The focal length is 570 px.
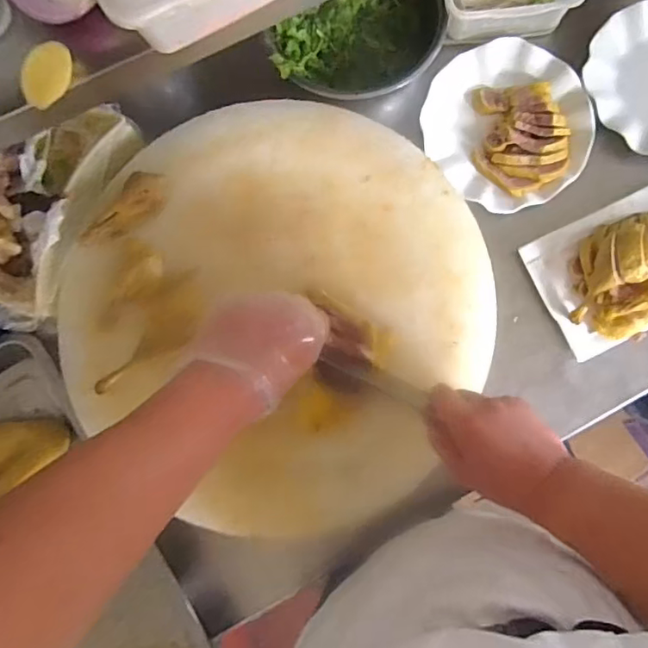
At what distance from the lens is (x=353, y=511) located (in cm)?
61.1

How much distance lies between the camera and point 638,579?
15.67 inches

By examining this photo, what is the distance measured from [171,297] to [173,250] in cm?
5.1

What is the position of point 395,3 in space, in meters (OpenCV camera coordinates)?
(0.092, -0.410, 0.673)

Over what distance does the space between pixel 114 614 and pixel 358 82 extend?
0.684m

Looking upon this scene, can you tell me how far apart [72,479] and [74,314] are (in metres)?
0.328

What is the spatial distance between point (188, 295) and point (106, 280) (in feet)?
0.295

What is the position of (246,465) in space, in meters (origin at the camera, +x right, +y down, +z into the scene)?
(-0.074, 0.136, 0.596)

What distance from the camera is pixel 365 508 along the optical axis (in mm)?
609

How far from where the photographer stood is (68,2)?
0.457 meters

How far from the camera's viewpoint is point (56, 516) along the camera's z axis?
1.099 ft

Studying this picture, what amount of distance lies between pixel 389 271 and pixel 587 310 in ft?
0.788

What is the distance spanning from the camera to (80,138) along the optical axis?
0.649 meters

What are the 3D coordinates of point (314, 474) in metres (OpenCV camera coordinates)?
(-0.007, 0.149, 0.604)

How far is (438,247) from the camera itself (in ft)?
2.008

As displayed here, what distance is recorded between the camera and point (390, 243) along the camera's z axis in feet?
2.031

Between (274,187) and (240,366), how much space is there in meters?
0.244

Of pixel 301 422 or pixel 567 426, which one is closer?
pixel 301 422

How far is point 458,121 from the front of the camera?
671 millimetres
